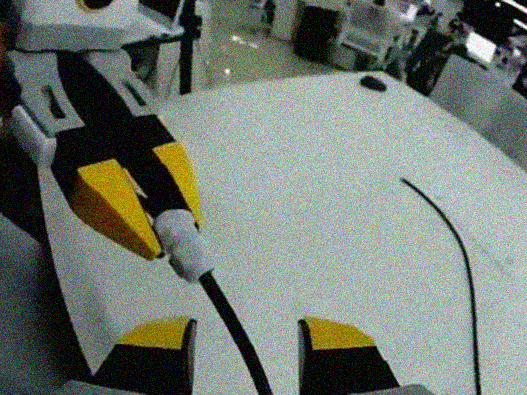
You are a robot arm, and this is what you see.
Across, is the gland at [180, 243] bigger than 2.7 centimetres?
No.

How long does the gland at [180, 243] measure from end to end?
About 3.1 centimetres, I think.

